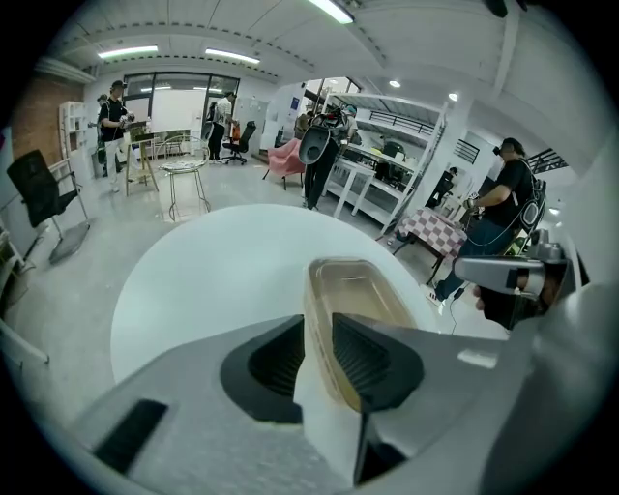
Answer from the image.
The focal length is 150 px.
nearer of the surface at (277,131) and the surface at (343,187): surface at (343,187)
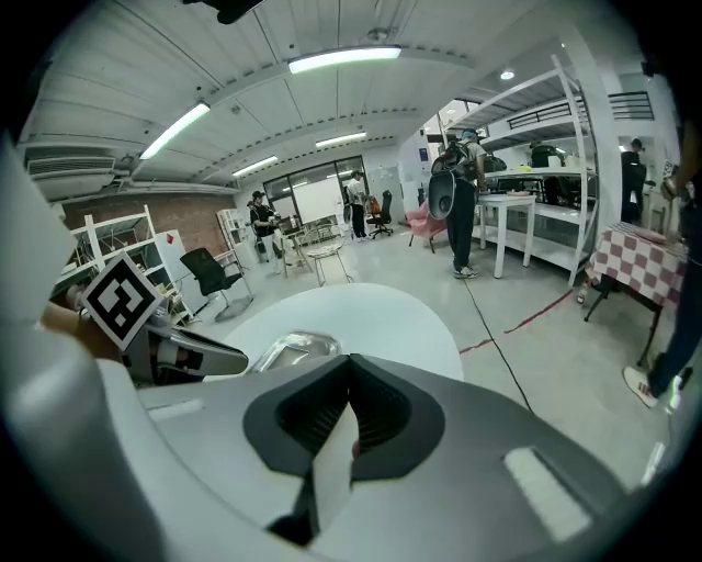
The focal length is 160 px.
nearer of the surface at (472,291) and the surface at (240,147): surface at (472,291)
